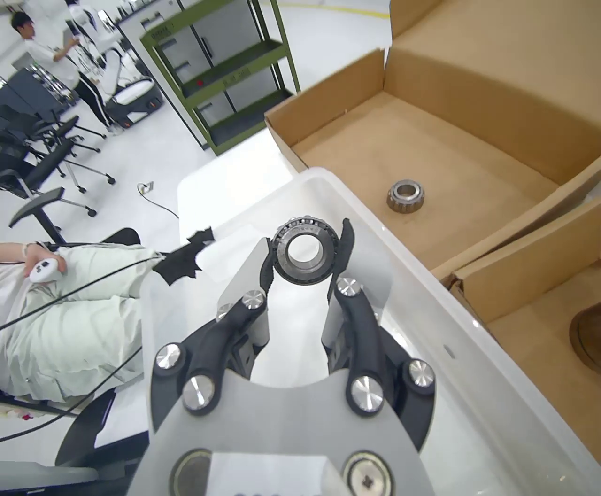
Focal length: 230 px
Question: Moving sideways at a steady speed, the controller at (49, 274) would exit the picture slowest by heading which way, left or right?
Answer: right

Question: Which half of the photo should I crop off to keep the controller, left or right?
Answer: right

